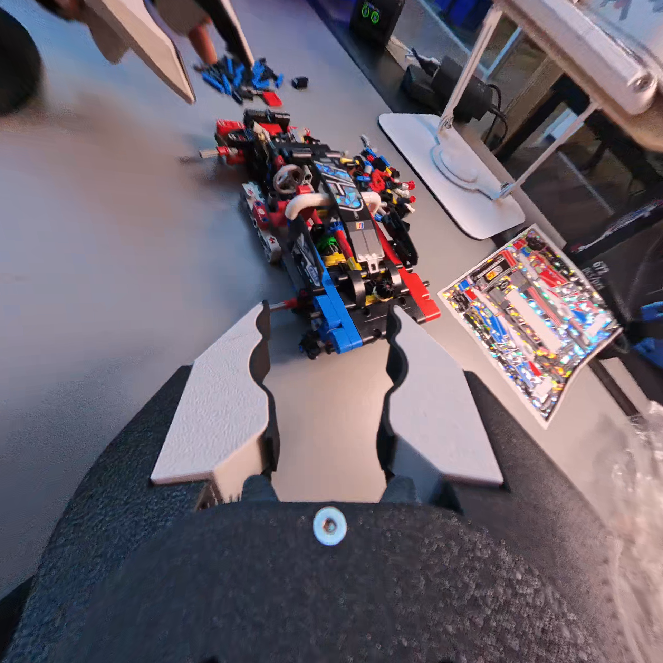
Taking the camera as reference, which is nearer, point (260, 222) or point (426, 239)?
point (260, 222)

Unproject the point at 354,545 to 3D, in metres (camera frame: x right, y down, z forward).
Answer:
(0.004, 0.036, 0.047)

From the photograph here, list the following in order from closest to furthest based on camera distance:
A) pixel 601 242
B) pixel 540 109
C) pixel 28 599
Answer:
pixel 28 599, pixel 601 242, pixel 540 109

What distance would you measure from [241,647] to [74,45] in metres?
0.418

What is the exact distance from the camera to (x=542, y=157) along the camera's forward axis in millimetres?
328

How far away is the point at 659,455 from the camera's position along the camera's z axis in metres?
0.250

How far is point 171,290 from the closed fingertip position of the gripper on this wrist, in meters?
0.113

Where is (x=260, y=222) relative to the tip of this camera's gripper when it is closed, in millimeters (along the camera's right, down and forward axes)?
(-54, -69, 61)

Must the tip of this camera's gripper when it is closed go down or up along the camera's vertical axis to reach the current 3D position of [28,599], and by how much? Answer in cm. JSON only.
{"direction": "down", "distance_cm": 11.6}

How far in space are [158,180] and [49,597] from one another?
0.254m

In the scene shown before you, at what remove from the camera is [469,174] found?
0.387 meters

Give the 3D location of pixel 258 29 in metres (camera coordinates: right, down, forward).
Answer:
(-0.097, -0.399, 0.368)

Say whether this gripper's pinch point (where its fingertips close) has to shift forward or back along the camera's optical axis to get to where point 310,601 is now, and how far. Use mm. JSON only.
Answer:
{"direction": "back", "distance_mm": 111}

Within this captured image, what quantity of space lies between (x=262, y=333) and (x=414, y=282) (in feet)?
0.430

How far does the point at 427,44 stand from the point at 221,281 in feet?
13.088

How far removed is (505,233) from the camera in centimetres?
38.2

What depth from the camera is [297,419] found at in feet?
0.596

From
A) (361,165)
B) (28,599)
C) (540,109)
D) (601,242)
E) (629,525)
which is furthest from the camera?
(540,109)

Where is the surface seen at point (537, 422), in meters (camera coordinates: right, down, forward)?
(0.193, 0.085, 0.260)

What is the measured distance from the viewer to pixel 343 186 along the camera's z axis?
0.622ft

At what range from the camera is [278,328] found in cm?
20.4

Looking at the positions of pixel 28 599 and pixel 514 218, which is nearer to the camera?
pixel 28 599

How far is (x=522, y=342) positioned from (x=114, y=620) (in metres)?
0.351

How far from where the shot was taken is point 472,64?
0.337 m

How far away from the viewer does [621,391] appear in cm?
33.0

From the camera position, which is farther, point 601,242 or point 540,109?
point 540,109

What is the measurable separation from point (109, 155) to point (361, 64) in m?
0.422
